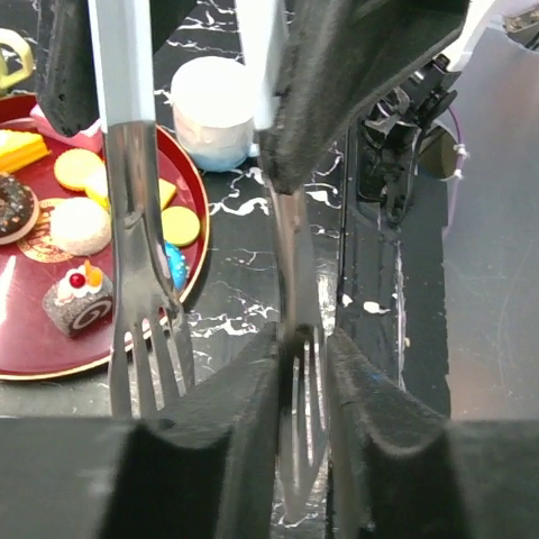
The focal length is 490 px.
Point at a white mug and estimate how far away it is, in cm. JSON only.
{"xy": [211, 89], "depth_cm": 47.6}
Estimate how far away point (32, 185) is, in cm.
49.0
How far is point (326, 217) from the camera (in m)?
0.55
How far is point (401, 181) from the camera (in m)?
0.58
